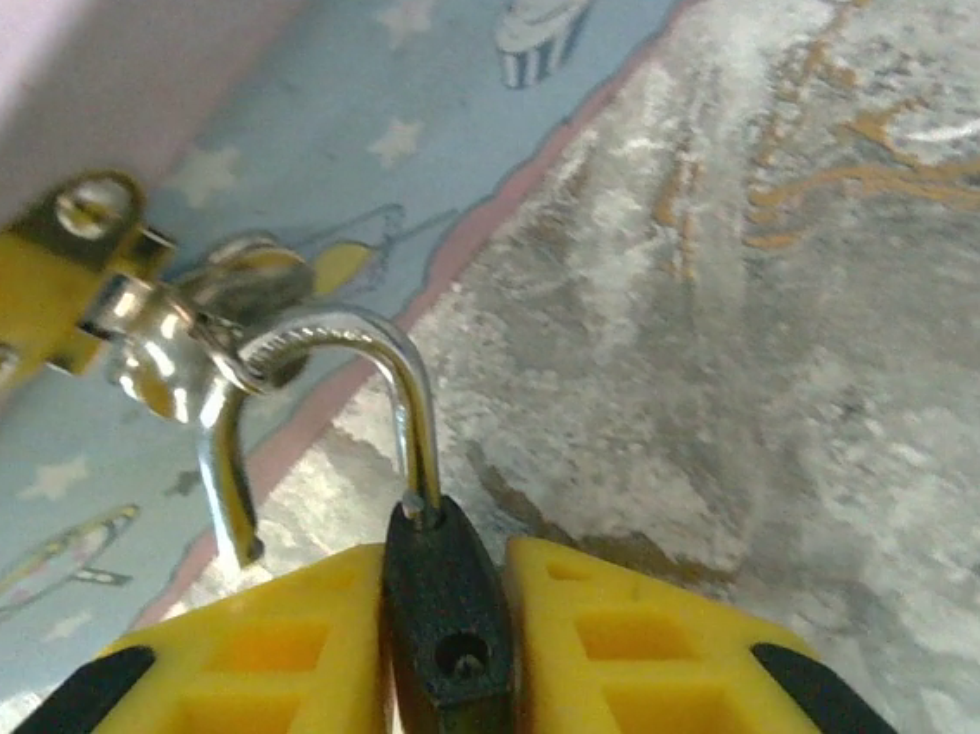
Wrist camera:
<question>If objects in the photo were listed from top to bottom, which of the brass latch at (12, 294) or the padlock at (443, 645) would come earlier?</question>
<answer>The brass latch.</answer>
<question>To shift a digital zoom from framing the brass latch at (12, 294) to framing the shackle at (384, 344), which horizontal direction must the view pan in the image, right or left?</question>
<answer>Right.</answer>
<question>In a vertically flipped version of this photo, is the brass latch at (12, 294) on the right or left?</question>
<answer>Left.</answer>
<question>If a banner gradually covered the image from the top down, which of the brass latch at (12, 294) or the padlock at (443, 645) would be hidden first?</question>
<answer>The brass latch.</answer>
